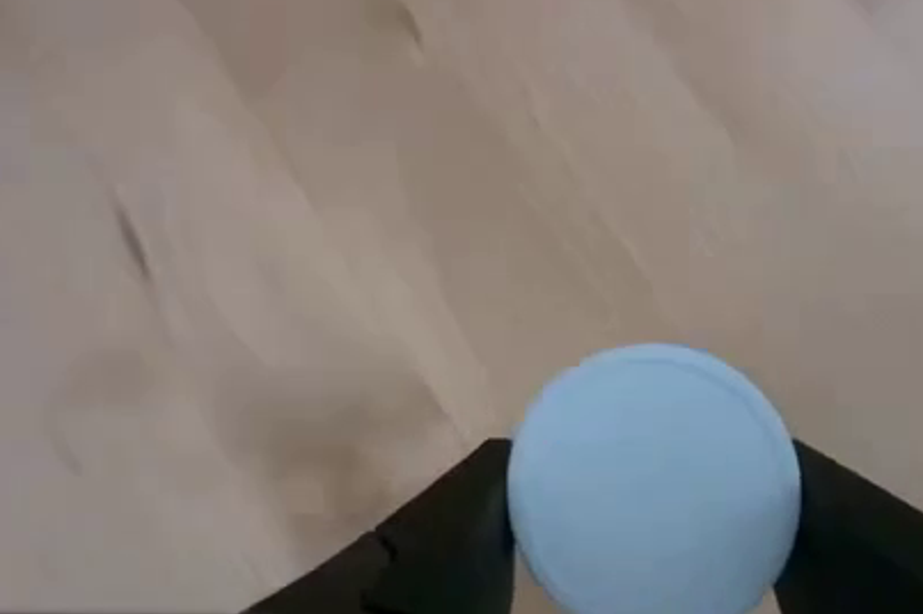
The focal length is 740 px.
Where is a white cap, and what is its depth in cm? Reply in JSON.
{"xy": [651, 468], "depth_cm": 9.0}
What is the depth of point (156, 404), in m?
0.173
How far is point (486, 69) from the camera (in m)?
0.187
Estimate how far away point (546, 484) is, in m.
0.090
